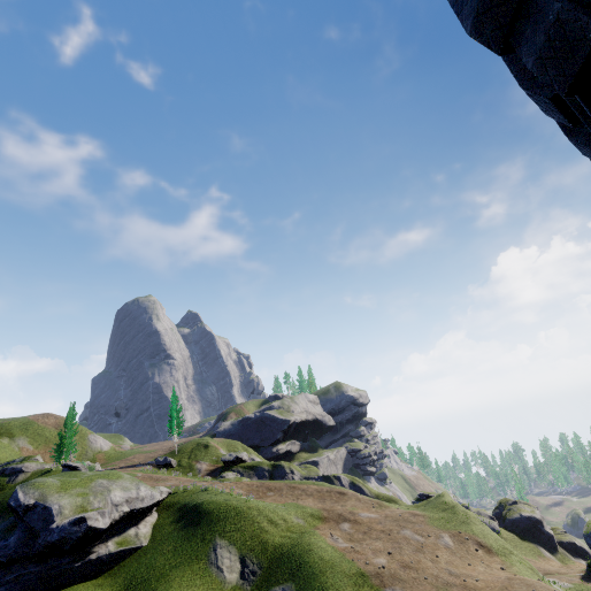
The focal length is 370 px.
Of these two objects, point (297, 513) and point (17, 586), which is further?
point (297, 513)

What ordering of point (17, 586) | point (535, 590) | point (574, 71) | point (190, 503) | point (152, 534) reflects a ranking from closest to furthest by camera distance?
point (574, 71) < point (535, 590) < point (17, 586) < point (152, 534) < point (190, 503)

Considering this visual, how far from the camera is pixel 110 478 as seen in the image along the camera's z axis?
113ft

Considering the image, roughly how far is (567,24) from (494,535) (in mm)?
35188

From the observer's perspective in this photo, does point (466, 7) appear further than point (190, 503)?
No

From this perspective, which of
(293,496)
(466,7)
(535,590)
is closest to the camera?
(466,7)

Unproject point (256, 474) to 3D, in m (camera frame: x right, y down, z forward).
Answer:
(-5.18, 24.77, 54.11)

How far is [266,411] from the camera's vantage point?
269ft

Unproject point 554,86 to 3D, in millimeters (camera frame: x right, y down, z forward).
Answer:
(3503, -2821, 4597)

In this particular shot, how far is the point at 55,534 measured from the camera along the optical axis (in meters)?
27.5

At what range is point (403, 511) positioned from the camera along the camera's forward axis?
113 feet

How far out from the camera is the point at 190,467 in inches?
2287

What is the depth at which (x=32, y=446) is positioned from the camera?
62330 millimetres

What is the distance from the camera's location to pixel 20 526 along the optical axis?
2974 cm

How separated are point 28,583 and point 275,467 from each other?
3109cm

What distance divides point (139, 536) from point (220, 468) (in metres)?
24.8

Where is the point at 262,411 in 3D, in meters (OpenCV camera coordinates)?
(-6.75, 24.51, 82.15)

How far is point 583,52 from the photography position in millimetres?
4046

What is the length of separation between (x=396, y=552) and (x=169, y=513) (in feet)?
67.6

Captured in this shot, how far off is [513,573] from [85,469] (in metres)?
41.9

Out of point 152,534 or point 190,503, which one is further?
point 190,503

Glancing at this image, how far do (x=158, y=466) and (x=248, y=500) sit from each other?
1193 inches

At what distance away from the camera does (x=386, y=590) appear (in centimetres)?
2296
